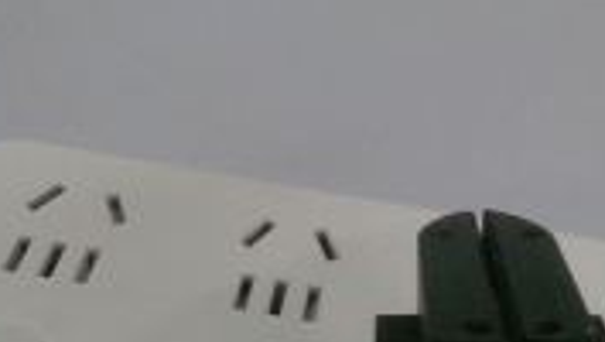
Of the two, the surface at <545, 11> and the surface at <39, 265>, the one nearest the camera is the surface at <39, 265>.
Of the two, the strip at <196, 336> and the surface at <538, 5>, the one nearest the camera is the strip at <196, 336>.
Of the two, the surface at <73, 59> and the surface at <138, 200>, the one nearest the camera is the surface at <138, 200>.
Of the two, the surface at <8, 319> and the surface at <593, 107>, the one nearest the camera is the surface at <8, 319>.
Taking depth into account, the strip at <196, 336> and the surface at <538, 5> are 19 cm apart.
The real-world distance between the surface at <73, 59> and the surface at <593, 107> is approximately 16 cm.
